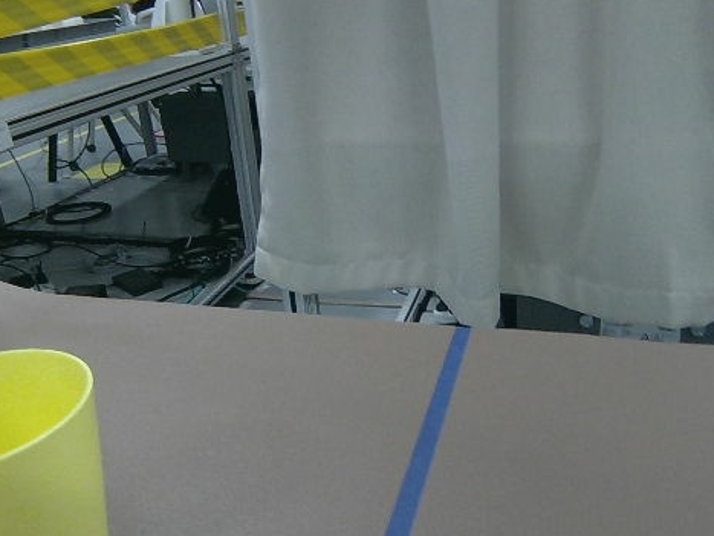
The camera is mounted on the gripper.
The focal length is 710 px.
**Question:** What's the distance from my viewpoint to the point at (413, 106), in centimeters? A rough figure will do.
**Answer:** 102

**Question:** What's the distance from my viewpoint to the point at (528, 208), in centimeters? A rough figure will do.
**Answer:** 103

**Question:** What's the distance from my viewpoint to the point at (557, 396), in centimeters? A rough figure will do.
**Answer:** 38

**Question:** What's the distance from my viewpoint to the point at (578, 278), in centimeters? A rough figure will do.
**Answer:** 104

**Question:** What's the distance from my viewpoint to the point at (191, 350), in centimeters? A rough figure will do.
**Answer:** 46

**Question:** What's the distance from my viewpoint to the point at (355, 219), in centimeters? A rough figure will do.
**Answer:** 111

